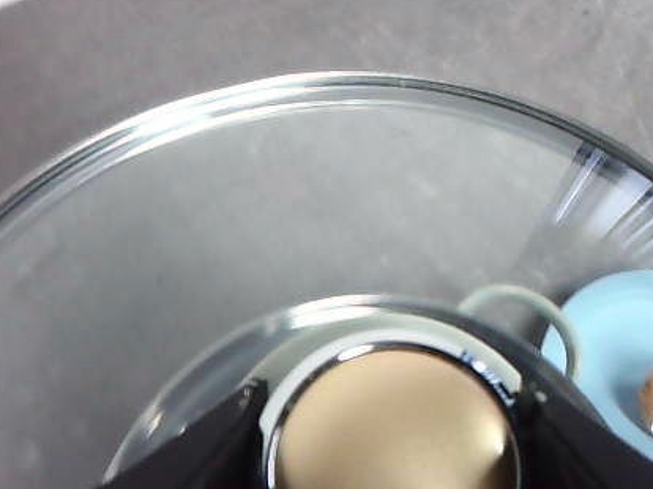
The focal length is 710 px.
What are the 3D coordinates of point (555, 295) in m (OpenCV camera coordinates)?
(0.170, 0.038, 0.517)

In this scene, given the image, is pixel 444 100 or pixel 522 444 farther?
pixel 444 100

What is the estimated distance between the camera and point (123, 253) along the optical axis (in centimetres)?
52.8

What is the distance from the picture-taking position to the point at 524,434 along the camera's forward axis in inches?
4.40

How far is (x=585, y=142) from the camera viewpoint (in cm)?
23.1

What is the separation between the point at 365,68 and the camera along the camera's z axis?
61.4cm

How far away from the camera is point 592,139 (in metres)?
0.222

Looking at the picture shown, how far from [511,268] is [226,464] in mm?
452

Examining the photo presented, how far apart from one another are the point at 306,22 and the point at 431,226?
228mm

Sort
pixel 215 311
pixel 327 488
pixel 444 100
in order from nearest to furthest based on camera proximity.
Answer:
pixel 327 488, pixel 444 100, pixel 215 311

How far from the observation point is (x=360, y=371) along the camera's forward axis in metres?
0.108

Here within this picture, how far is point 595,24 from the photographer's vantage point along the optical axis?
25.73 inches

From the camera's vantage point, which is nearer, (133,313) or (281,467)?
(281,467)

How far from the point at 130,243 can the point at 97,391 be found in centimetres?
11.0

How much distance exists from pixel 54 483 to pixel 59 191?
0.310m

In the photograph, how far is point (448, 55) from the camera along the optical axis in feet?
2.054

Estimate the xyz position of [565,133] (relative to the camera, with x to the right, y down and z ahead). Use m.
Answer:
(0.077, -0.036, 0.226)

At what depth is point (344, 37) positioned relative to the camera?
0.632 meters

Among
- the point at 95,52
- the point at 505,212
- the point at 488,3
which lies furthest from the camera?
the point at 488,3

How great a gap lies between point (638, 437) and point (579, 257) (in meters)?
0.143

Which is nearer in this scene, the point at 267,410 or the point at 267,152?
the point at 267,410

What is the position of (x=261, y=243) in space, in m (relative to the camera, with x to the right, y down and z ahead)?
(-0.048, -0.001, 0.532)

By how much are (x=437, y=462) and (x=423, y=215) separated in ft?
1.484
